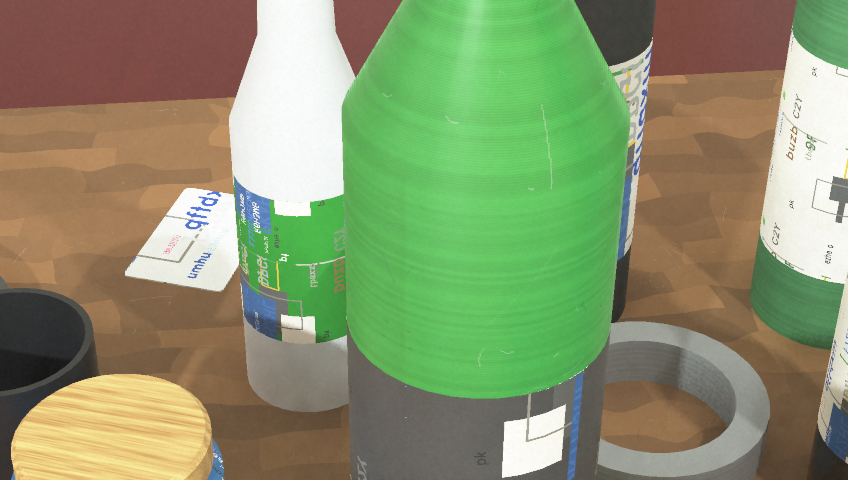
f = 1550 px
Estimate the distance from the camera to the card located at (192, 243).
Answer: About 81.5 cm
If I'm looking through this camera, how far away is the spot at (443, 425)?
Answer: About 48.8 cm
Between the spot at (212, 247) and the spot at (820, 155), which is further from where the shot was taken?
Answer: The spot at (212, 247)
